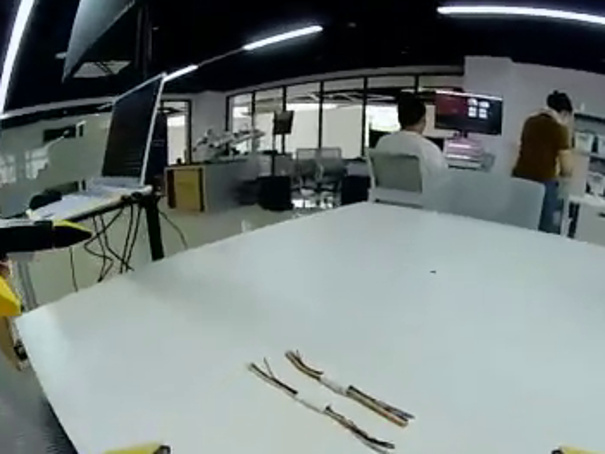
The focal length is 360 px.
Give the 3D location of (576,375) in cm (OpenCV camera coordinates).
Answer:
(30.3, 15.3, 29.6)

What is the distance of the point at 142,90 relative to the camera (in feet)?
2.536

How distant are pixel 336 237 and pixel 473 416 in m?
0.631

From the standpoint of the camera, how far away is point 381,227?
981 mm

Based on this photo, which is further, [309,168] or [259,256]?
[309,168]

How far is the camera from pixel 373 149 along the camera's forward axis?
260.3 centimetres

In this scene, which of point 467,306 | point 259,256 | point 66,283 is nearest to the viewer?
point 467,306

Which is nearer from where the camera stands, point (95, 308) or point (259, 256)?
point (95, 308)

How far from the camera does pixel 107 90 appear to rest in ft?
18.144

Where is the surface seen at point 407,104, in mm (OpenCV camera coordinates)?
(695, -875, 2372)

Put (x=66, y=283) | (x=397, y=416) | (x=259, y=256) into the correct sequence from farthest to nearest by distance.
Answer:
(x=66, y=283) > (x=259, y=256) > (x=397, y=416)

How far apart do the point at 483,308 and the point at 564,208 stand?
2458 millimetres

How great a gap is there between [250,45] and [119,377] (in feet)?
18.633

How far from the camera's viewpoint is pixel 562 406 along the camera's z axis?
0.828ft

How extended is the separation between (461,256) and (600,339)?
1.234ft

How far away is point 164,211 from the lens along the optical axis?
549.4 centimetres

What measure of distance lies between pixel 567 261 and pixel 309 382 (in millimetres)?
719

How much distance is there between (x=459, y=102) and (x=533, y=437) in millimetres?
3484

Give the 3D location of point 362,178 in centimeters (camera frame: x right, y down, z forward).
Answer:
(80.9, -67.2, 493.6)

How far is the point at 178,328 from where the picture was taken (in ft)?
1.476

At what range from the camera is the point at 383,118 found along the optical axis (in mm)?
6321

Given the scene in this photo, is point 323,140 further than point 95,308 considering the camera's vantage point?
Yes

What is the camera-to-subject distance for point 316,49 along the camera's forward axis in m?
5.877
